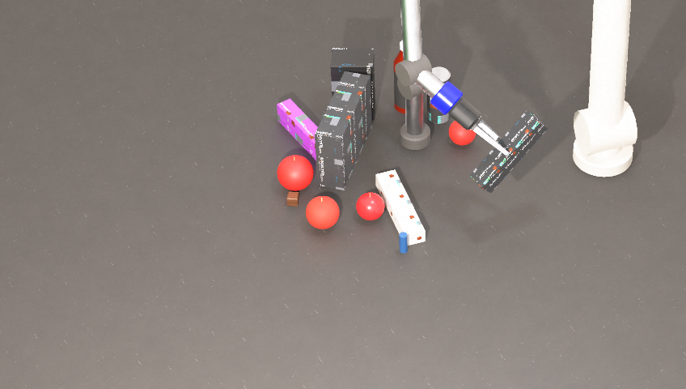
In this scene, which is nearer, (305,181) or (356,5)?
(305,181)

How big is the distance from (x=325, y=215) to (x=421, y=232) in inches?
8.29

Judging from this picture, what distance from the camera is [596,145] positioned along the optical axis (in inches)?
155.37

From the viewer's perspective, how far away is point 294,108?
4.132m

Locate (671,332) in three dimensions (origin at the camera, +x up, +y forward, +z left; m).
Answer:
(-0.282, 3.671, -0.673)

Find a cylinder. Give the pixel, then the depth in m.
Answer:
(403, 242), 3.836 m

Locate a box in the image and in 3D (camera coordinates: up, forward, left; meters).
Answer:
[343,130], at (0.139, 3.915, -0.001)

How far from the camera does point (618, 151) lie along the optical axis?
4.010 metres

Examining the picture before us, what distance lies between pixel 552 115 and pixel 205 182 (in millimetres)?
820

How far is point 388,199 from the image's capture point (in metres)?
3.928

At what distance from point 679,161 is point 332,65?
81.3 centimetres

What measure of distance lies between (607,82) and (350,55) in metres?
0.602

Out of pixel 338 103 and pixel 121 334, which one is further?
pixel 338 103

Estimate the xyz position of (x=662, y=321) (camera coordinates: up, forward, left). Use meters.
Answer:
(-0.261, 3.694, -0.657)

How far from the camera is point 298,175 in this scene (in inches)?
155.84

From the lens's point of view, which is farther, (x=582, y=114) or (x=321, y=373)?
(x=582, y=114)

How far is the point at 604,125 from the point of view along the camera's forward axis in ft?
12.916

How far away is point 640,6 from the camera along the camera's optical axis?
4.444 m

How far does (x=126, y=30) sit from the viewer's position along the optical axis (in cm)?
444.2
